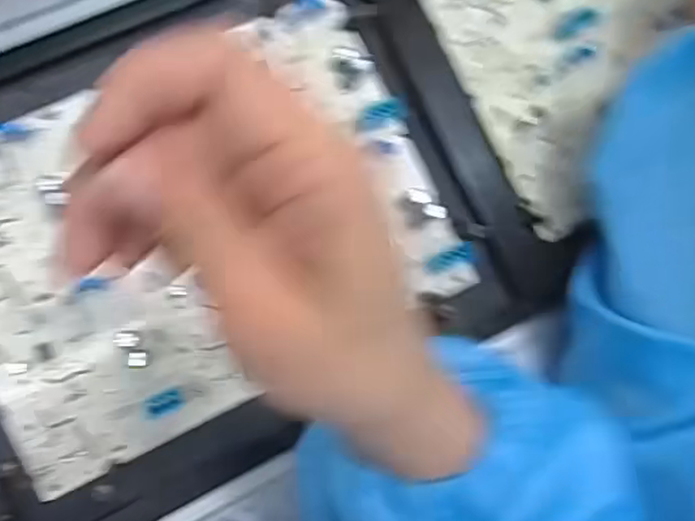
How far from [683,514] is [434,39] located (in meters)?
0.283

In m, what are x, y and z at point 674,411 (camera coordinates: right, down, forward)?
(0.149, 0.072, 0.318)

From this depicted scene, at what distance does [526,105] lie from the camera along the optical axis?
0.405m

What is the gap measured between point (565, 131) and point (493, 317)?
0.126 metres

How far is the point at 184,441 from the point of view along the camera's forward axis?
31.3 centimetres

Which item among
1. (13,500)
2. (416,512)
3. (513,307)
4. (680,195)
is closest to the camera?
(416,512)

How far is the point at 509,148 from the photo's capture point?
1.315 feet

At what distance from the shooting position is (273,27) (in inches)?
14.33

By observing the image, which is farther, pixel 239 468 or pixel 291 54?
pixel 291 54

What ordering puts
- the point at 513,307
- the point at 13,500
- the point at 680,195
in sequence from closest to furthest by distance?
the point at 13,500
the point at 680,195
the point at 513,307

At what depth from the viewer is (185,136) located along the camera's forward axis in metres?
0.150

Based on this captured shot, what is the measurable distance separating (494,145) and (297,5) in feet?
0.469

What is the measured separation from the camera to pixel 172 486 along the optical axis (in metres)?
0.307

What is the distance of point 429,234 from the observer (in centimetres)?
37.6

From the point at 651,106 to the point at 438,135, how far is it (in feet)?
0.337

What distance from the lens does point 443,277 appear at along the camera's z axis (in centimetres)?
37.7

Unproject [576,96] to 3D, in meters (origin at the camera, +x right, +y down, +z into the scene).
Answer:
(0.133, -0.098, 0.419)

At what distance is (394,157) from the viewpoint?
0.375m

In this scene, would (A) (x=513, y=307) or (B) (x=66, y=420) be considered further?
(A) (x=513, y=307)

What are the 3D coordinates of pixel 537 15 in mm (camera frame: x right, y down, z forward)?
(109, -146, 416)

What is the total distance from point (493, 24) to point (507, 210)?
0.114 metres

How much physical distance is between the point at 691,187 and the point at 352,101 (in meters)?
0.176
